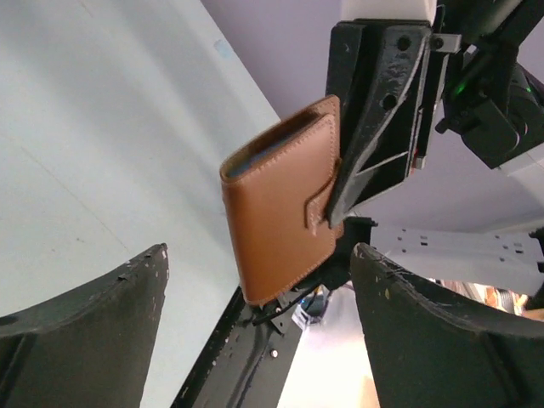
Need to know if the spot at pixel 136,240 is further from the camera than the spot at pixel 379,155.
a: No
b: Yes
b
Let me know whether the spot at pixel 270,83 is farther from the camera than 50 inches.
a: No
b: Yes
a
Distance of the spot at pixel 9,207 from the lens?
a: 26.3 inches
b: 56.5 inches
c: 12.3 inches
c
